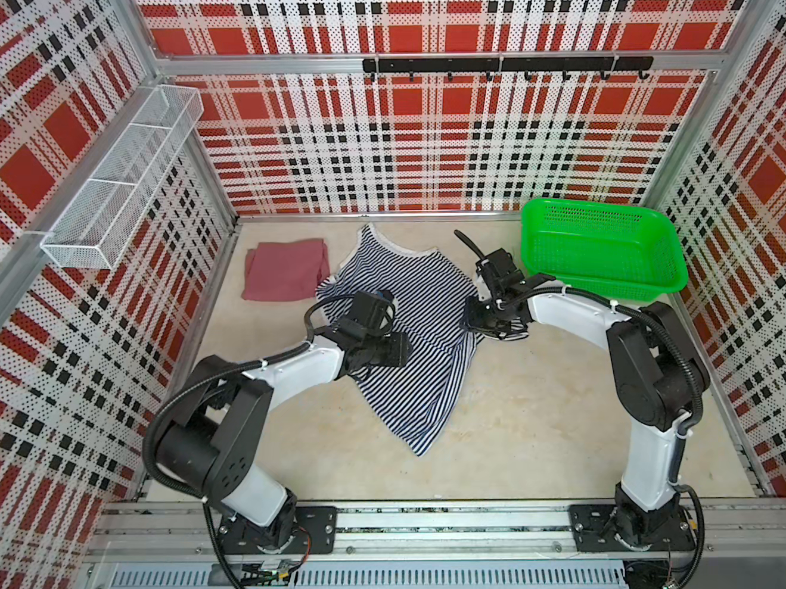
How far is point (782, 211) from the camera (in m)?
0.802
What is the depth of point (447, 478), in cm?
81.0
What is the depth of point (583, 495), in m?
0.795
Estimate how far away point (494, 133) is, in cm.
109.1
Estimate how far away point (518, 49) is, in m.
0.910
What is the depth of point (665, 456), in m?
0.572
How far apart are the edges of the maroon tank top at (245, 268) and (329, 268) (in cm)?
21.1
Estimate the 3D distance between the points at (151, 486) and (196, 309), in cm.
42.6
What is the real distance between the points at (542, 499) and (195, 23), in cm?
112.7
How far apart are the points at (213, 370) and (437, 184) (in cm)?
86.2
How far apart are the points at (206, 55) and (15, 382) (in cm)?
68.0
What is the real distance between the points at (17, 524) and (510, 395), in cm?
81.5
